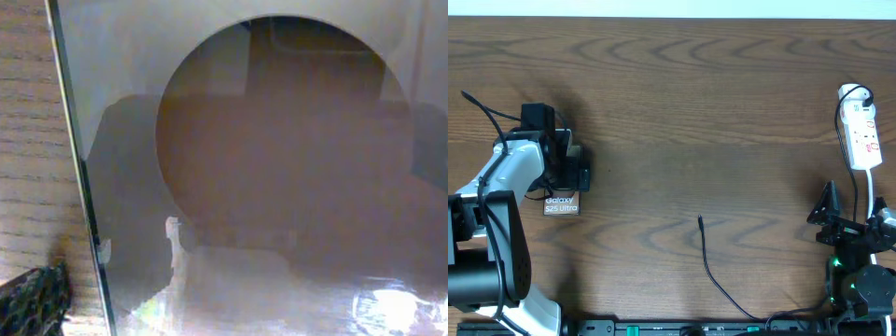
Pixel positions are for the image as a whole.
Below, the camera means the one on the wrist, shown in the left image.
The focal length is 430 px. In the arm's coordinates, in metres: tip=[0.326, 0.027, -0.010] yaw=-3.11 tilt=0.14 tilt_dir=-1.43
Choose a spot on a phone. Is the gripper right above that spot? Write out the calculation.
Phone: at (291, 147)
Spot straight below the gripper: (276, 297)
Gap right in the picture: about 0.003 m
Gap up in the picture: about 0.036 m
Picture right, in the arm's axes = (cos(yaw), sin(yaw)) = (cos(-3.11), sin(-3.11)) = (-1.000, -0.032)
Picture up, in the arm's axes = (-sin(yaw), cos(yaw)) = (0.032, -1.000)
Move = gap right * picture right + gap up * picture up = 0.003 * (-1.000, -0.032) + 0.036 * (0.032, -1.000) = (-0.002, -0.036) m
Goal = tip + move = (0.326, 0.027) + (-0.002, -0.036) = (0.324, -0.009) m
Distance to move = sqrt((-0.002)^2 + (-0.036)^2) = 0.036 m
Lined up (within 0.02 m)? 0.036 >= 0.02, so no
